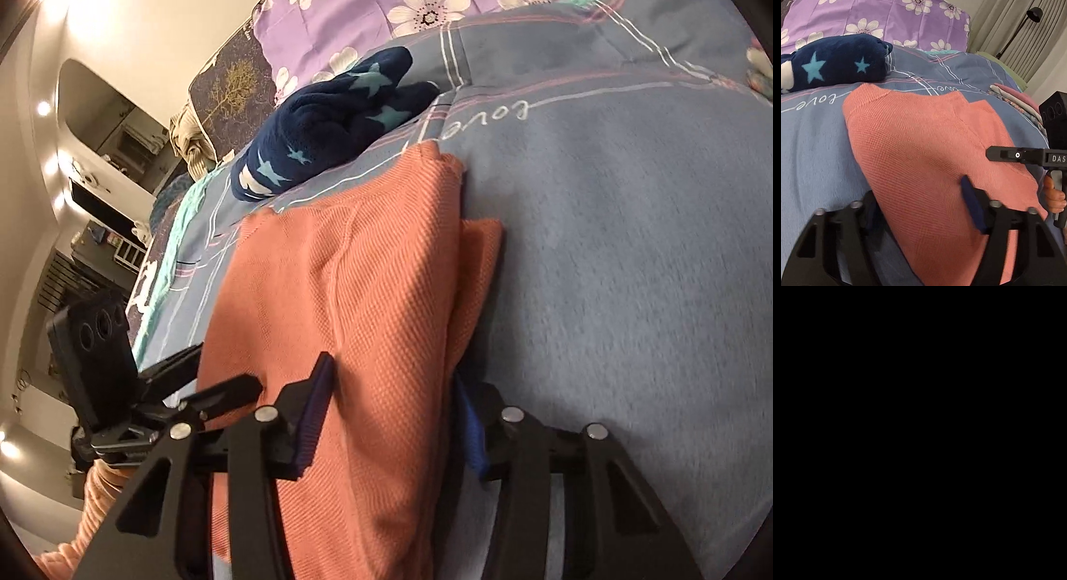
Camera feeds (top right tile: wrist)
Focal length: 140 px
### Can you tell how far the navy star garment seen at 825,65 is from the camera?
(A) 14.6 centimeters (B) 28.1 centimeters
A

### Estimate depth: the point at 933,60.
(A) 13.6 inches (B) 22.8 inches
B

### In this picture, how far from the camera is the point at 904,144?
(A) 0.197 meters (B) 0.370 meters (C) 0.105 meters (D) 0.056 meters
C

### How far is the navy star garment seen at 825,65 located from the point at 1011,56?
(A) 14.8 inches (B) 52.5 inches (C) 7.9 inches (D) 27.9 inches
B

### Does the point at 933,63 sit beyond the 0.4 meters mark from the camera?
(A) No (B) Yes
B

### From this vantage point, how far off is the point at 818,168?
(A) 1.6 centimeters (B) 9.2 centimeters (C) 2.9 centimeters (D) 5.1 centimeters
B

